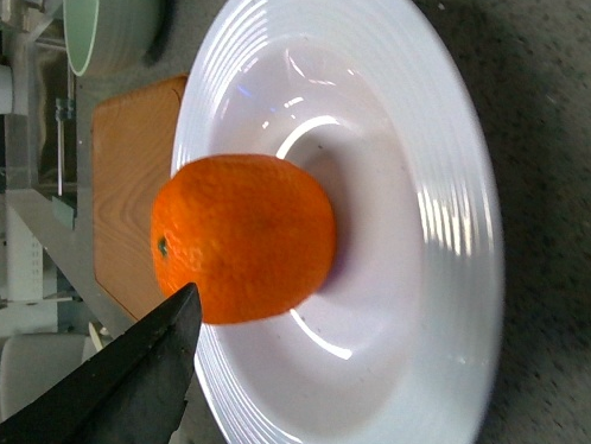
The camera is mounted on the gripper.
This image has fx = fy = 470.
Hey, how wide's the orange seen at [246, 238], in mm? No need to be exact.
approximately 73 millimetres
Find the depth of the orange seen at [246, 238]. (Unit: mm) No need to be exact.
approximately 167 millimetres
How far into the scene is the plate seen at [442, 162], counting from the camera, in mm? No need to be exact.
approximately 126 millimetres
